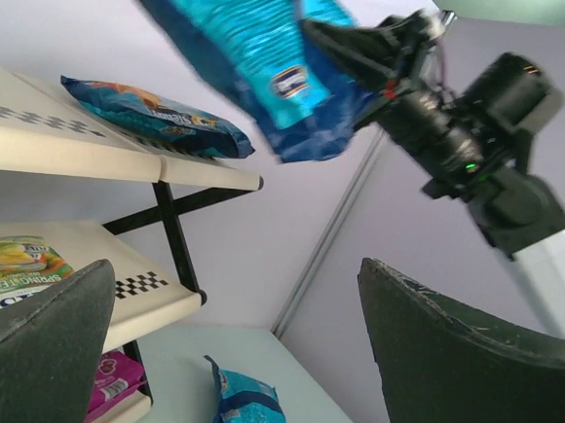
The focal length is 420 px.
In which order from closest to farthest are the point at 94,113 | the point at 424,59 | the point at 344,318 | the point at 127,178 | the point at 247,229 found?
the point at 127,178
the point at 424,59
the point at 94,113
the point at 247,229
the point at 344,318

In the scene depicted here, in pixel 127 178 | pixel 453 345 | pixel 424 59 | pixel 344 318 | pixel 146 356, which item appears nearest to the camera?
pixel 453 345

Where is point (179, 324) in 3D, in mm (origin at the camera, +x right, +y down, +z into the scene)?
(-246, 270, 976)

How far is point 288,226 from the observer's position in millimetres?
1064

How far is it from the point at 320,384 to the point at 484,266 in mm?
490

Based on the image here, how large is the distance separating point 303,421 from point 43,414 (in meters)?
0.872

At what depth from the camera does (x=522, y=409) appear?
6.7 centimetres

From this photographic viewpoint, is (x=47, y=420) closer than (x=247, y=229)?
Yes

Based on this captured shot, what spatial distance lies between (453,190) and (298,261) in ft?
2.482

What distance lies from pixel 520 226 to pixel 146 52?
0.587 m

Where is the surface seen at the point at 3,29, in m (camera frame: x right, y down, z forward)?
(-0.387, -0.253, 0.544)

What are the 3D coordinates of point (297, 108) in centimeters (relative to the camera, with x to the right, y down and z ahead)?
(0.9, -6.8, 27.9)

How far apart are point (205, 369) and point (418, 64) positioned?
0.729 meters

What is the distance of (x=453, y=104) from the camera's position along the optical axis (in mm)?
403

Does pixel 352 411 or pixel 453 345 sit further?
pixel 352 411

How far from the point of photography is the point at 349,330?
3.498ft

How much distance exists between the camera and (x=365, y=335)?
103.2 cm

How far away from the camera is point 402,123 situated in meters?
0.377

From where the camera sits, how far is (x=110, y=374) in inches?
23.30

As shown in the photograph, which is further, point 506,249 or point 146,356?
point 146,356

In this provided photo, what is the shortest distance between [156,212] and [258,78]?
1.506 feet

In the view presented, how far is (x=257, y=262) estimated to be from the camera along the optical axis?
1.051 m

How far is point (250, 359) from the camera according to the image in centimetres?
98.6
